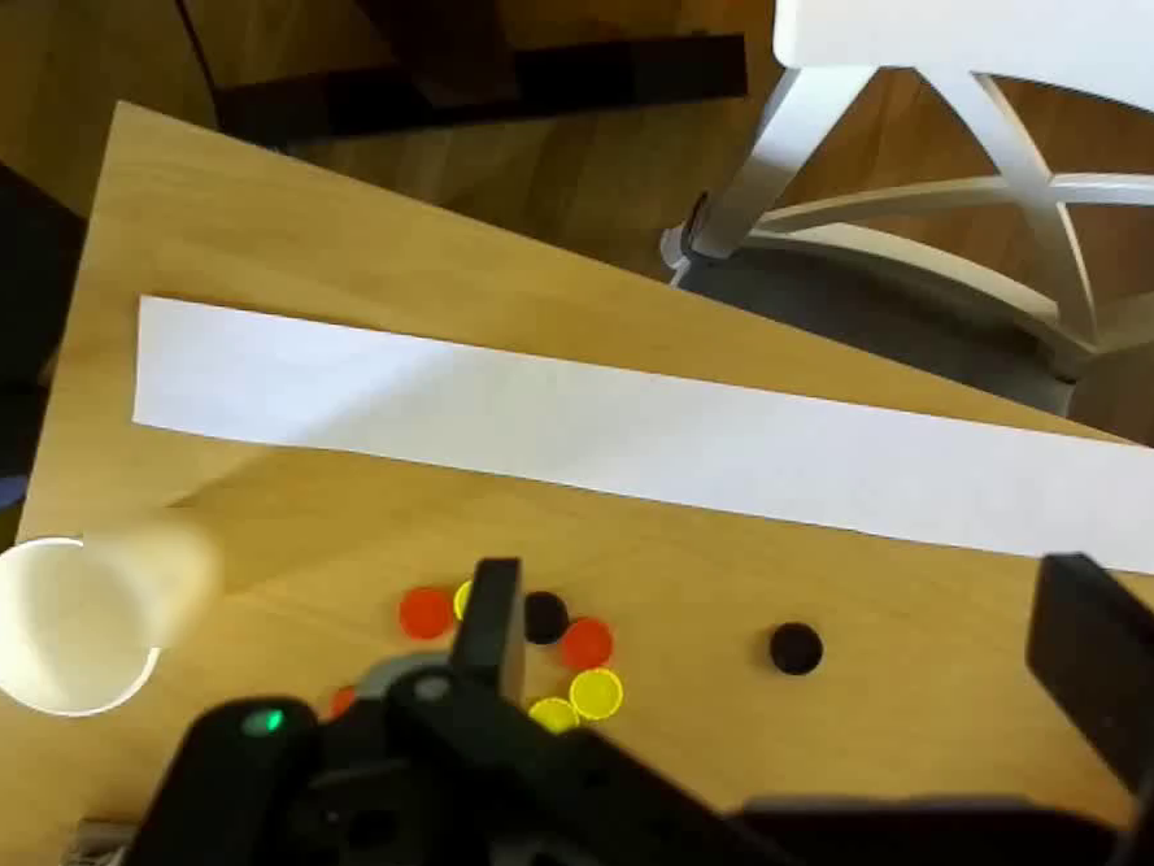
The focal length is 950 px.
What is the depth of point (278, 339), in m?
0.55
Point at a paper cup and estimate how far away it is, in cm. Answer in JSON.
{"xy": [87, 601], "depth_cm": 51.8}
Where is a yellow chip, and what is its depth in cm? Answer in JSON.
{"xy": [595, 690], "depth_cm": 58.6}
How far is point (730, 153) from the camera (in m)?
1.29
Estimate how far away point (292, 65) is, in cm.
127.6
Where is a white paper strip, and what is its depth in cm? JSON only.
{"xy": [249, 378], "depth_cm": 55.0}
